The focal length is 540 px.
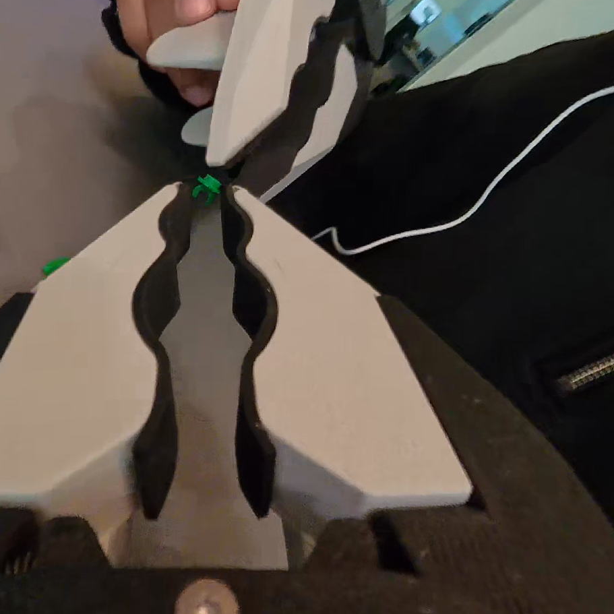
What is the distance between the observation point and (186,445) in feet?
0.649

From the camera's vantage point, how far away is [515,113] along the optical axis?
0.322m

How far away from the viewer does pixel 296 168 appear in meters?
0.166

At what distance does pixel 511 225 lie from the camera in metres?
0.289

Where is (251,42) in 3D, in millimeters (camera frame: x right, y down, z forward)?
(-16, -74, 144)

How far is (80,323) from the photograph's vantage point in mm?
85

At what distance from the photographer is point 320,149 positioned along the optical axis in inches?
7.22

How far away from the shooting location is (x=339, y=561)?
62 mm

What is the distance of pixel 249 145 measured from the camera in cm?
14.5

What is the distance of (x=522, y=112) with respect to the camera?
321 mm
